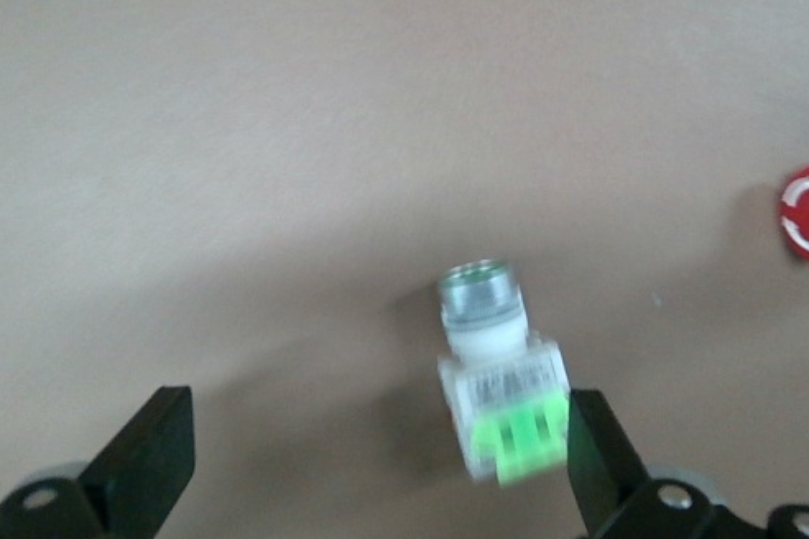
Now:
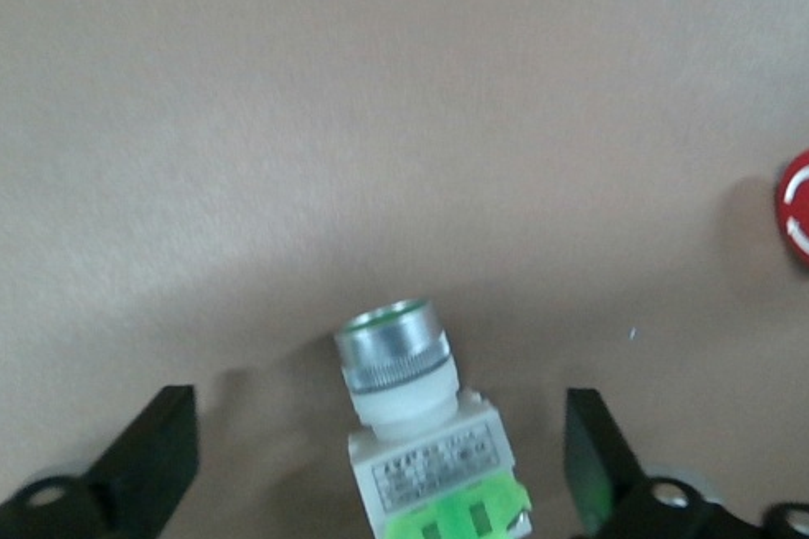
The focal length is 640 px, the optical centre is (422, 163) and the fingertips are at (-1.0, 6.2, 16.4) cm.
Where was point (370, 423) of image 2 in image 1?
[460, 354]
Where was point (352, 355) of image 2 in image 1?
[450, 304]
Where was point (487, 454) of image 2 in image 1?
[550, 382]
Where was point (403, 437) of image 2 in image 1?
[489, 366]
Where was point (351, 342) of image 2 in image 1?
[448, 289]
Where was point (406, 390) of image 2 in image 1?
[492, 332]
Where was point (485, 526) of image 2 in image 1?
[546, 434]
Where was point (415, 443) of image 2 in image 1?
[498, 370]
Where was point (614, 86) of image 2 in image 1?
[646, 94]
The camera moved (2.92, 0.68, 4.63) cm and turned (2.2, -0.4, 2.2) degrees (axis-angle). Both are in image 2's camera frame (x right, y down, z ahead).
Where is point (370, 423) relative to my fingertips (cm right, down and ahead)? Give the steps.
Same point in image 1: (460, 354)
Lens distortion: small
Corrected for the turn = (460, 354) rotated by (-2.2, 0.4, -2.2) degrees = (473, 379)
Shift in x = 473 - 370 = 103 px
Pixels from centre = 473 - 422 = 51 px
Depth = (focal length × move right - pixels from centre × move ahead) / shift = (640 × 2.92 - 51 × 4.63) / 103 = (1868.8 - 236.13) / 103 = 1632.67 / 103 = 15.9 cm
Right of the camera = (x - centre x) × depth / focal length = (370 - 422) × 15.9 / 640 = -1.3 cm
Down from the camera = (y - centre y) × depth / focal length = (423 - 163) × 15.9 / 640 = 6.5 cm
Offset = (right, down, depth) - fingertips = (-1.3, 6.5, 15.9) - (-1.0, 6.2, 16.4) = (-0.3, 0.3, -0.5) cm
Would closing now pinch that exact spot? yes
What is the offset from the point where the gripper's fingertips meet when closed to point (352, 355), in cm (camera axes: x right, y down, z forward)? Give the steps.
Same point in image 1: (450, 304)
Lens distortion: small
Corrected for the turn = (450, 304) rotated by (-2.2, 0.4, -2.2) degrees = (461, 329)
Shift in x = 461 - 352 = 109 px
Pixels from centre = 461 - 422 = 39 px
Depth = (focal length × move right - pixels from centre × move ahead) / shift = (640 × 2.92 - 39 × 4.63) / 109 = (1868.8 - 180.57) / 109 = 1688.23 / 109 = 15.5 cm
Right of the camera = (x - centre x) × depth / focal length = (352 - 422) × 15.5 / 640 = -1.7 cm
Down from the camera = (y - centre y) × depth / focal length = (355 - 163) × 15.5 / 640 = 4.7 cm
Offset = (right, down, depth) - fingertips = (-1.7, 4.7, 15.5) - (-1.0, 6.2, 16.4) = (-0.7, -1.5, -0.9) cm
Would closing now pinch that exact spot? maybe
